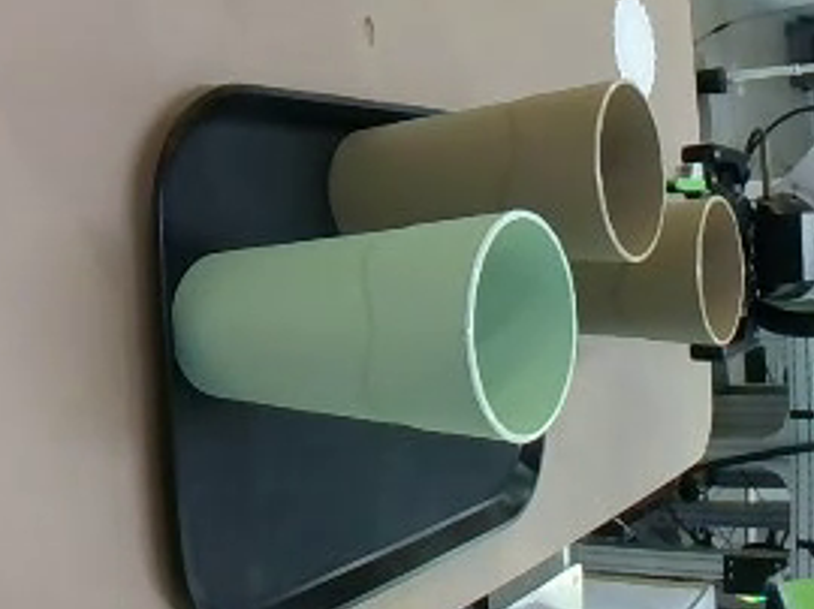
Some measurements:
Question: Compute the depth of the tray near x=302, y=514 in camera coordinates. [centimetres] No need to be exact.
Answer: The camera is 53 centimetres from the tray near x=302, y=514.

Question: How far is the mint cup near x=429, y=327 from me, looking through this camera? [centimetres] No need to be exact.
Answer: Depth: 38 centimetres.

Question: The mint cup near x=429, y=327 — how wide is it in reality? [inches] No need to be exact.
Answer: 3 inches or so.

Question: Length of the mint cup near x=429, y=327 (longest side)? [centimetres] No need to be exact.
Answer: It measures roughly 17 centimetres.

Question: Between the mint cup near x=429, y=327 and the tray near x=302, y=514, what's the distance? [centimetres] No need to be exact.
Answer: I get 20 centimetres.

